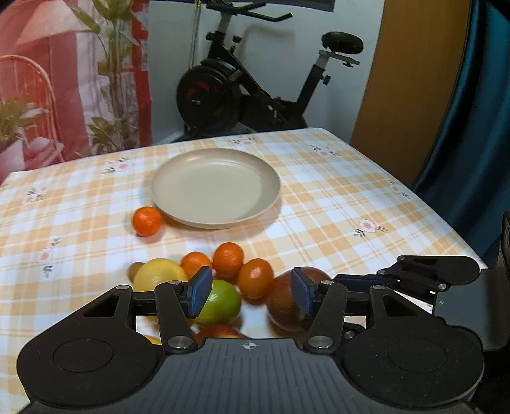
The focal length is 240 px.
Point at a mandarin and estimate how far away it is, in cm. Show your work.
Pixel: (255, 278)
Endpoints: (246, 299), (262, 259)
Apparent size = sqrt((262 - 246)^2 + (299 - 259)^2) = 43 px
True size ≈ 4.5 cm
Depth = focal length * true size / apparent size = 240 * 4.5 / 43 = 25.1 cm
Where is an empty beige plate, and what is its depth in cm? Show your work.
Pixel: (216, 187)
Endpoints: (150, 188), (280, 188)
Apparent size = 280 - 150 = 130 px
True size ≈ 19.1 cm
Depth = focal length * true size / apparent size = 240 * 19.1 / 130 = 35.3 cm
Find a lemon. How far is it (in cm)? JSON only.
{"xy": [159, 274], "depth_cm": 19.8}
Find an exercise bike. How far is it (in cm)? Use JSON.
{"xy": [255, 83], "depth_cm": 113.9}
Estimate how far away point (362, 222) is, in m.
0.347
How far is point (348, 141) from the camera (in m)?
1.380
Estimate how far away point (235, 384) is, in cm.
4.5
